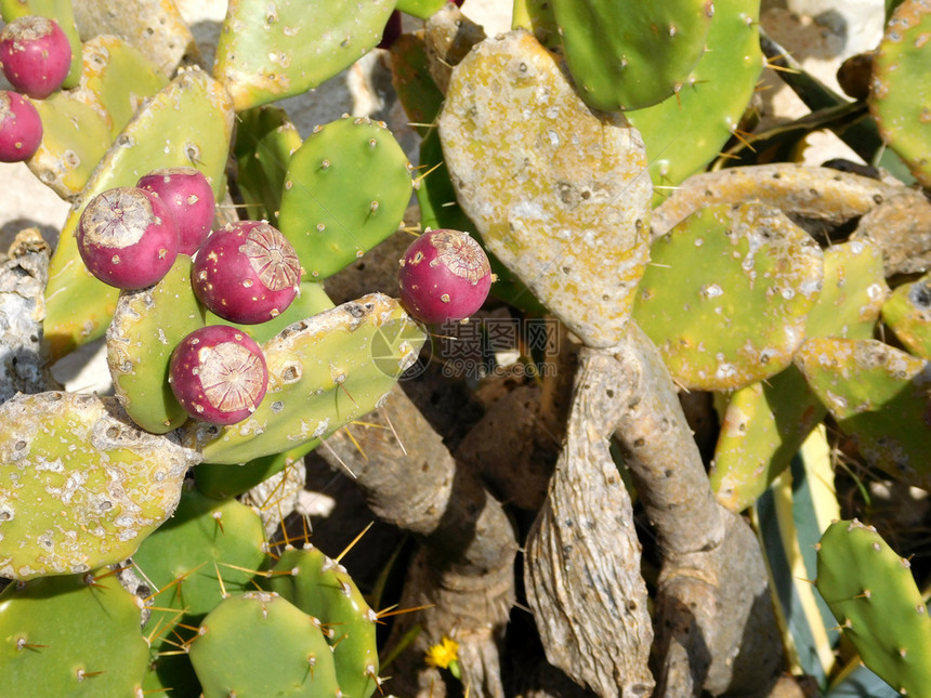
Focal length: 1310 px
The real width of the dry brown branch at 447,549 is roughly 5 centimetres.
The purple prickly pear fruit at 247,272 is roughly 4 centimetres across.
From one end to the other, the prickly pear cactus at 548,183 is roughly 16 centimetres.
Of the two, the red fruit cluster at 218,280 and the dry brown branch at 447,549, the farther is the dry brown branch.
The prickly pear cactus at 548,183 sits 65 centimetres from the camera.
